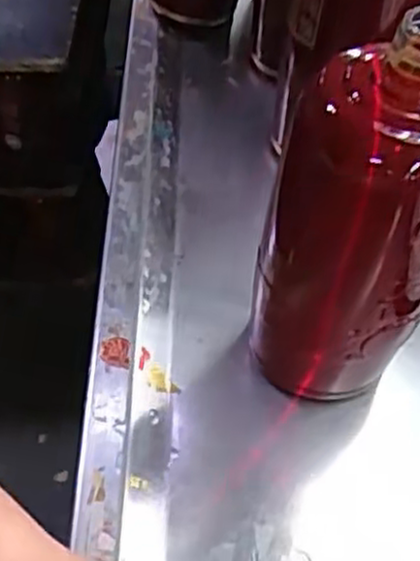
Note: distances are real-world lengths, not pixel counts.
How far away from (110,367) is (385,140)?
190 millimetres

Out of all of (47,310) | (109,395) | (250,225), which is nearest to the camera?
(109,395)

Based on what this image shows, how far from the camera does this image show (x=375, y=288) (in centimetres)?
32.7

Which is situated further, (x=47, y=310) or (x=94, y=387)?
(x=47, y=310)

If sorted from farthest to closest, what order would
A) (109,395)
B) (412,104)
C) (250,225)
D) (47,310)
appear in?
1. (47,310)
2. (250,225)
3. (109,395)
4. (412,104)

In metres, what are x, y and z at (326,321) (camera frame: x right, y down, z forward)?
(0.054, 0.020, 0.361)

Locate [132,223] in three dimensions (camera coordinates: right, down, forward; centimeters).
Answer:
(-4.9, -3.5, 46.5)

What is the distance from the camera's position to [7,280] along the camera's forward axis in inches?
45.39

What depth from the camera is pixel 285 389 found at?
40.3 centimetres

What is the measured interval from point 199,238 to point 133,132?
104 mm

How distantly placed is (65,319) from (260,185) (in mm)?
738

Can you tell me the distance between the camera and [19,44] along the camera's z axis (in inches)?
36.87

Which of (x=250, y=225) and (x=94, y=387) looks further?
(x=250, y=225)

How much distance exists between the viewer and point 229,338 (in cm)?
43.2

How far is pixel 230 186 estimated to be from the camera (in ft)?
1.682

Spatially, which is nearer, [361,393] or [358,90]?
[358,90]

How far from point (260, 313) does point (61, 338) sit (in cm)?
82.8

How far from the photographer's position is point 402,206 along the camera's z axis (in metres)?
0.299

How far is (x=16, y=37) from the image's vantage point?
0.945m

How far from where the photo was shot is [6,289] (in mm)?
1162

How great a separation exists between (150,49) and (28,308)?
0.663m

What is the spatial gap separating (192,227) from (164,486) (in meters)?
0.182

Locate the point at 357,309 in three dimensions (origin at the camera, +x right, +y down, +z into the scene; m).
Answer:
(0.065, 0.013, 0.339)
